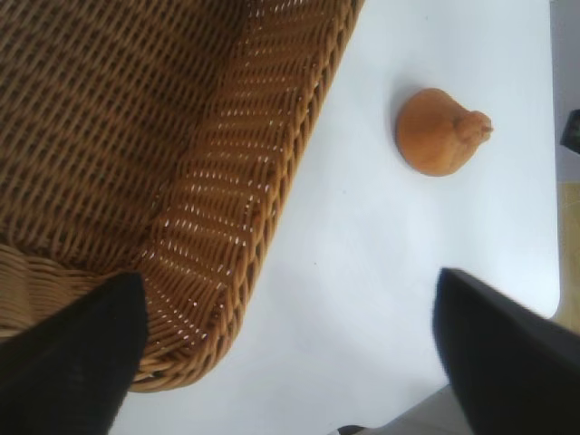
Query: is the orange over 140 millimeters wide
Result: no
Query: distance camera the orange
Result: 421 millimeters
